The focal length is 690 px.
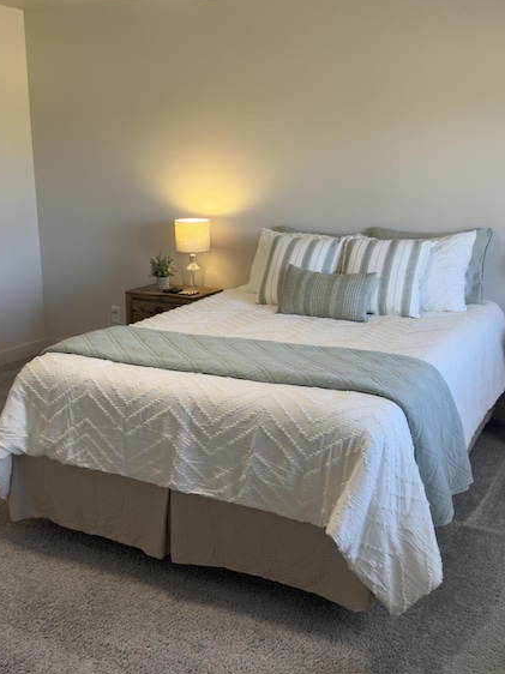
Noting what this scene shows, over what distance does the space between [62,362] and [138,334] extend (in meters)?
0.42

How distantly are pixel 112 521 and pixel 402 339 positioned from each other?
1426 millimetres

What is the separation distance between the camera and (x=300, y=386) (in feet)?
7.99

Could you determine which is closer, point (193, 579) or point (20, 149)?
point (193, 579)

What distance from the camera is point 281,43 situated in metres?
4.19

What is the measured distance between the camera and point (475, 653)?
2.15 m

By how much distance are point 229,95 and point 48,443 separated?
271 cm

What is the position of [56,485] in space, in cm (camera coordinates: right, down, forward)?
(-78, 59, 281)

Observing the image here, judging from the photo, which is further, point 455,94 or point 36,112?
point 36,112

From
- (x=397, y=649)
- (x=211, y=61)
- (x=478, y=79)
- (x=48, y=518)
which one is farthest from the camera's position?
(x=211, y=61)

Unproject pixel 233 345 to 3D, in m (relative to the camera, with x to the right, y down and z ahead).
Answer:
(-0.08, 0.04, 2.89)

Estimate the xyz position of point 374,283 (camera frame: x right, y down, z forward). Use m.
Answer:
(0.63, -0.28, 3.56)

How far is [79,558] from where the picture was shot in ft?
8.92

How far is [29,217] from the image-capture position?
5292mm

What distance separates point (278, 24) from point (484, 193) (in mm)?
1638

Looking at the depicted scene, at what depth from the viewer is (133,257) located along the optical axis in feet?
16.5

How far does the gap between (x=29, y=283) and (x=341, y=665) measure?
4.05m

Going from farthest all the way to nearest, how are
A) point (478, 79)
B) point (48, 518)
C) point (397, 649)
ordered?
1. point (478, 79)
2. point (48, 518)
3. point (397, 649)

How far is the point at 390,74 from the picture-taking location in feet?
12.9

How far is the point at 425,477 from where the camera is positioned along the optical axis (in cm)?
231

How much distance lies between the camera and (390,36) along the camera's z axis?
12.7 feet

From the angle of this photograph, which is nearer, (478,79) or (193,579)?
(193,579)

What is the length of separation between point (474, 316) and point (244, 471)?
1.72m
